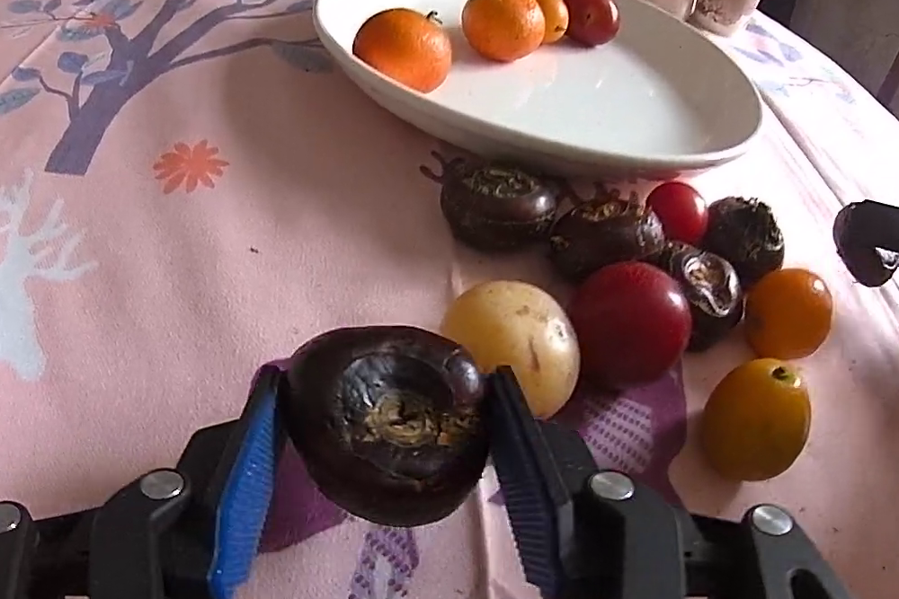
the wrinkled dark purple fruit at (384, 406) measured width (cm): 3.9
